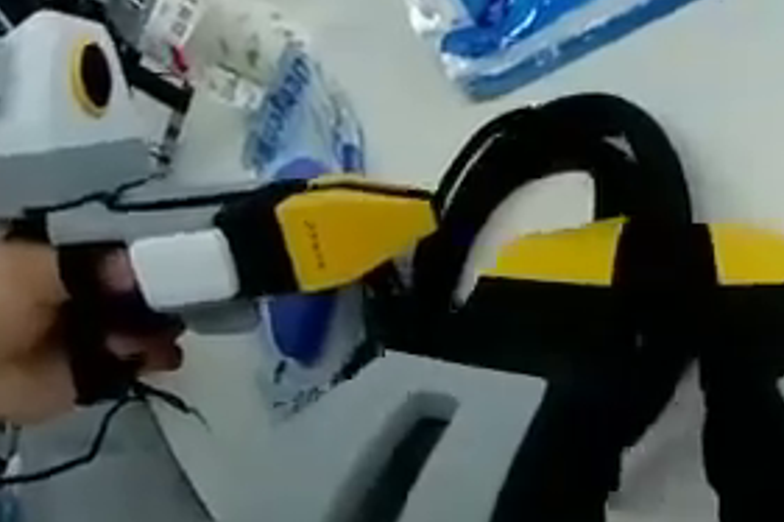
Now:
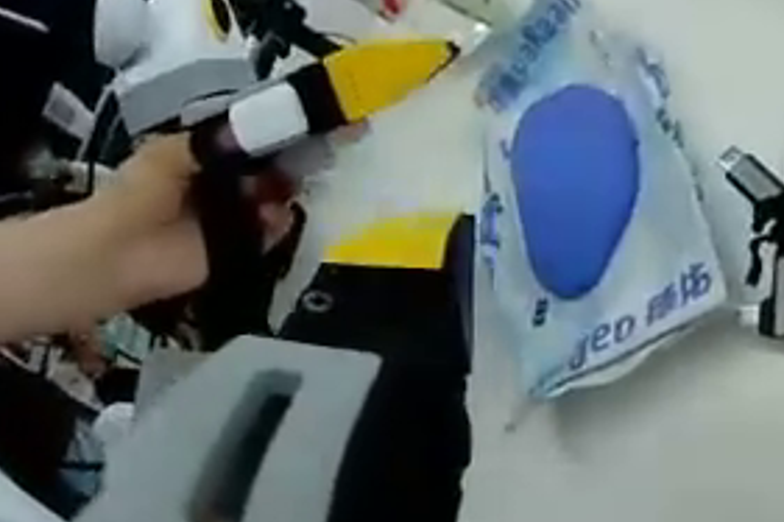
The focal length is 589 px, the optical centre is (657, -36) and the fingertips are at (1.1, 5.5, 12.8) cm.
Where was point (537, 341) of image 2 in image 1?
[275, 392]
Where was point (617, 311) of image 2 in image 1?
[317, 379]
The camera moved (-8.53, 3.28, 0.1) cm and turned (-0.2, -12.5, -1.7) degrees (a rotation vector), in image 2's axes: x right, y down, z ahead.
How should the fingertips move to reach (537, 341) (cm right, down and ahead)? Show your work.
In image 1: (275, 392)
Lens distortion: too large to triangulate
Depth ≈ 19.7 cm
Right of the camera ≈ -4.8 cm
Down from the camera ≈ 15.1 cm
From the fingertips = (right, down, depth) - fingertips = (-4.8, 15.1, 19.7) - (1.1, 5.5, 12.8) = (-5.9, 9.6, 6.9) cm
Between the fingers? no
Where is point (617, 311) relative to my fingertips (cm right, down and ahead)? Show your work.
In image 1: (317, 379)
Lens distortion: too large to triangulate
Depth ≈ 17.8 cm
Right of the camera ≈ -1.4 cm
Down from the camera ≈ 12.0 cm
From the fingertips = (right, down, depth) - fingertips = (-1.4, 12.0, 17.8) - (1.1, 5.5, 12.8) = (-2.5, 6.5, 5.0) cm
Between the fingers? no
